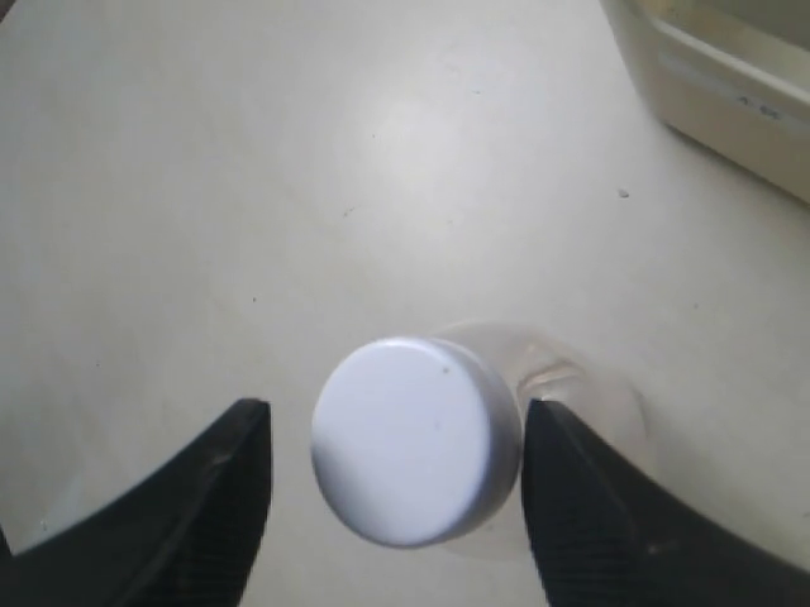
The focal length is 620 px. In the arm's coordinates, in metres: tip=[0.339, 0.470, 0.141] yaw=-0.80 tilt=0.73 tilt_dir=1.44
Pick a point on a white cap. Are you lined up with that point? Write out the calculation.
White cap: pixel (413, 435)
Going straight down, the gripper lands at: (400, 443)
Gap right in the image ≈ 0.008 m
Gap up in the image ≈ 0.002 m
Image right, in the arm's axes = (cos(yaw), sin(yaw)) = (cos(-0.80), sin(-0.80)) = (0.697, -0.717)
Image up, in the arm's axes = (-sin(yaw), cos(yaw)) = (0.717, 0.697)
Move = gap right × image right + gap up × image up = 0.008 × (0.697, -0.717) + 0.002 × (0.717, 0.697) = (0.007, -0.004) m
Target = tip + move = (0.339, 0.470) + (0.007, -0.004) = (0.346, 0.466) m
Distance to move = √(0.007² + (-0.004)²) = 0.008 m
Lined up (within 0.02 m)? 0.008 < 0.02, so yes
